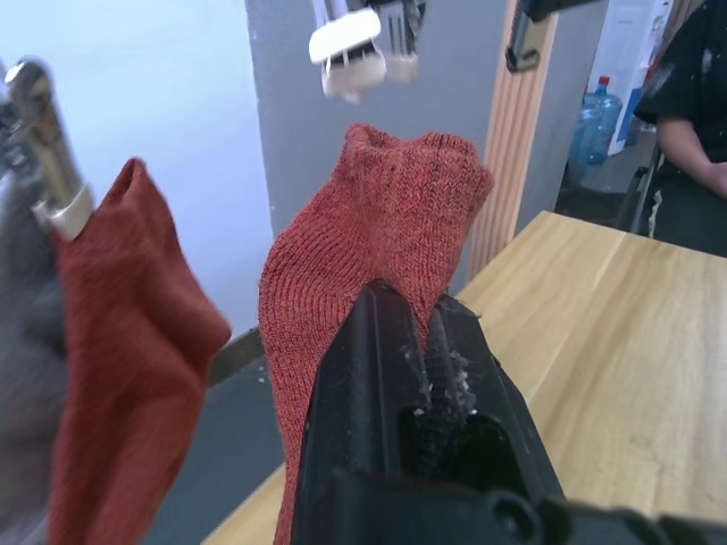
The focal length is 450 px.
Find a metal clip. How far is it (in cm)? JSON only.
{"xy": [34, 142], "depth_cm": 11.1}
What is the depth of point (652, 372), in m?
0.295
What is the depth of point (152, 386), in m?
0.152
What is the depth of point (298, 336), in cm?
10.8
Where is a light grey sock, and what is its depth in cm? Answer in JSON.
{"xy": [31, 298], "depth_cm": 12.6}
